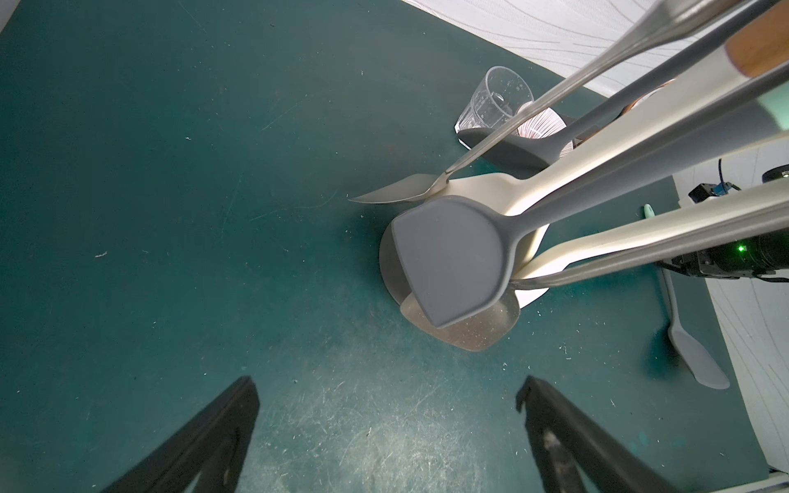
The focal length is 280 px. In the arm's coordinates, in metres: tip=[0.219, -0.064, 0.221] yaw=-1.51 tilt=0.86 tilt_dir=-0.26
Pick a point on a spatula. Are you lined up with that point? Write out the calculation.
Spatula: at (672, 19)
Where the gripper would land if lowered vertically: (319, 358)
Error right in the image ~ 0.093 m
Error up in the image ~ 0.126 m
Image right, in the arm's axes = (cos(yaw), sin(yaw)) = (cos(-1.51), sin(-1.51)) = (0.061, -0.998)
Image up, in the arm's axes = (-sin(yaw), cos(yaw)) = (0.998, 0.061)
Move = error right * image right + error up * image up = 0.093 * (0.061, -0.998) + 0.126 * (0.998, 0.061) = (0.131, -0.085) m
New position = tip + move = (0.219, -0.064) + (0.131, -0.085) = (0.350, -0.149) m
Length of the move = sqrt(0.131**2 + (-0.085)**2) = 0.156 m
Lined up (within 0.02 m)? 0.156 >= 0.02, so no
